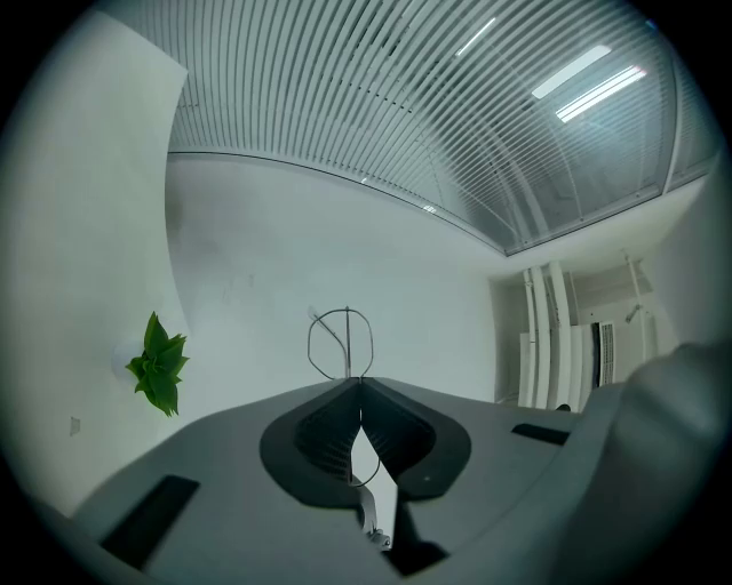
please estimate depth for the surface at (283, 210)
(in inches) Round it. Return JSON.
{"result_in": 23}
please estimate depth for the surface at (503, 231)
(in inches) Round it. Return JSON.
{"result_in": 30}
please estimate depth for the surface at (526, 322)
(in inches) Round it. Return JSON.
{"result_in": 53}
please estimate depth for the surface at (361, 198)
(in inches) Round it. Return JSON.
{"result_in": 22}
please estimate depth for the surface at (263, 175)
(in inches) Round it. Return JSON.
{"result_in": 17}
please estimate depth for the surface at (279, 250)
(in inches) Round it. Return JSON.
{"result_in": 25}
